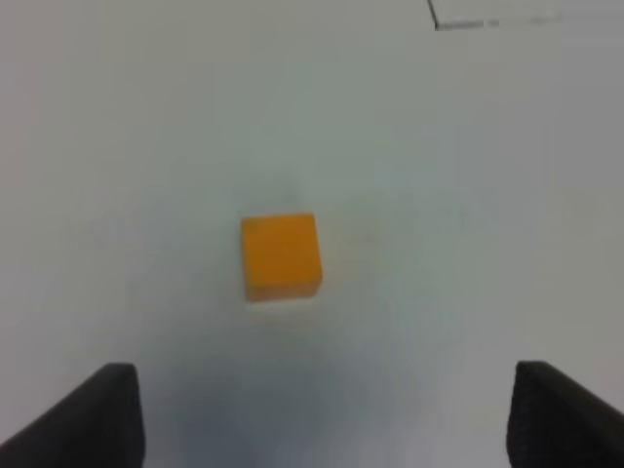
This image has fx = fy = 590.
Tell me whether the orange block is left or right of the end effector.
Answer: left
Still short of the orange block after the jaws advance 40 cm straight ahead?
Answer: no
